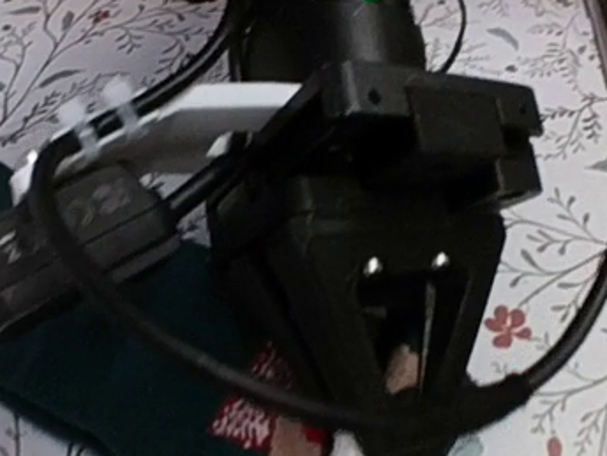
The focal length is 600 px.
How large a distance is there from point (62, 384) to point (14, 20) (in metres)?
0.298

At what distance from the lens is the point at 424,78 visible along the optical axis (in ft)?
0.428

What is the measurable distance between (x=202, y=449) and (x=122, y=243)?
7.2cm

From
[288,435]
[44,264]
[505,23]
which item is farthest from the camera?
[505,23]

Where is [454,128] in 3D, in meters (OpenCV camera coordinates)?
(0.034, -0.022, 0.130)

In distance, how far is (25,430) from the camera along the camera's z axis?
17.8 centimetres

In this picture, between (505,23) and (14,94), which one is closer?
(14,94)

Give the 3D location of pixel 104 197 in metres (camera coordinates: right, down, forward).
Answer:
(-0.044, -0.007, 0.129)

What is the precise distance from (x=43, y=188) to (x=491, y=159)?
9.9 centimetres

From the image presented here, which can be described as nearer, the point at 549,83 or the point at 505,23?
the point at 549,83

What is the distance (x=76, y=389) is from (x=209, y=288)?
2.38 inches

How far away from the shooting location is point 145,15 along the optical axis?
0.365 metres

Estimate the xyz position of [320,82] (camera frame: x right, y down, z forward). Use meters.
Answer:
(0.003, -0.030, 0.123)

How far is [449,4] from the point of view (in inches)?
14.83

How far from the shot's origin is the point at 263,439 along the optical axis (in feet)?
0.547

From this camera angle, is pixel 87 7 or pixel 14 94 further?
pixel 87 7

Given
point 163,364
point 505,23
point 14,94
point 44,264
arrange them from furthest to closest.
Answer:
point 505,23, point 14,94, point 163,364, point 44,264

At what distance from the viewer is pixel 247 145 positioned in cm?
16.2

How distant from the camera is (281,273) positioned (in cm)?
14.7

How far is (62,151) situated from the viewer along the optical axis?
119 millimetres

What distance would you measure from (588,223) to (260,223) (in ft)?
0.527

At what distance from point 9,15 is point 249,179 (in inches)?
12.58

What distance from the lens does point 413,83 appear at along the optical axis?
12.9cm
